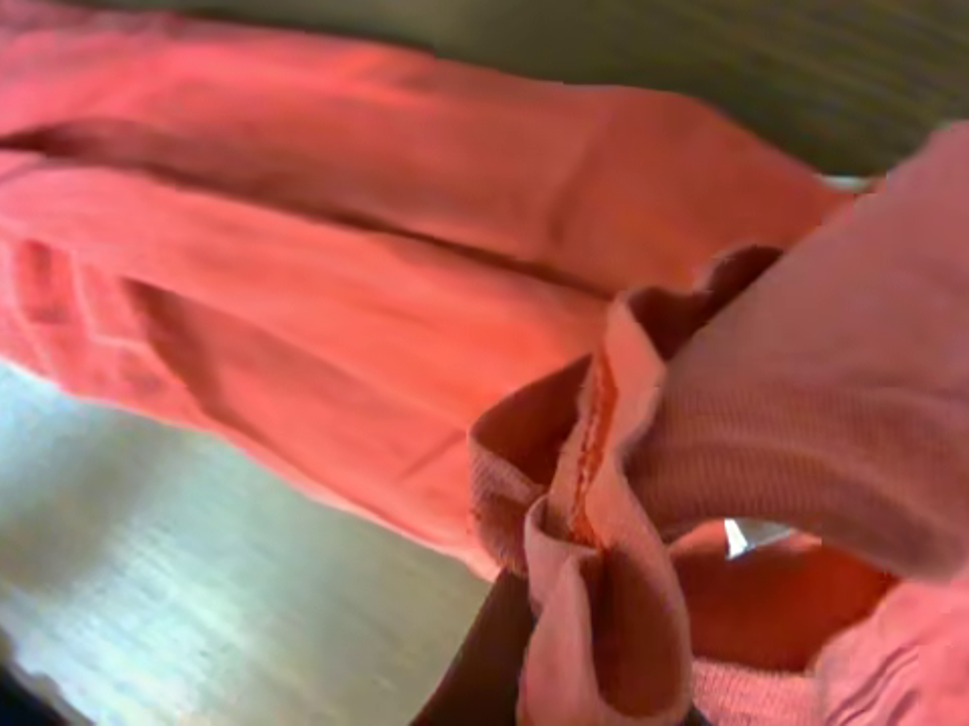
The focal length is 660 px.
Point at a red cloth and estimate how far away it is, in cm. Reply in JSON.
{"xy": [291, 232], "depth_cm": 25.3}
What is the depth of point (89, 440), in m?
0.343
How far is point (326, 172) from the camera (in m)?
0.252
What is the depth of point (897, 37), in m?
0.197
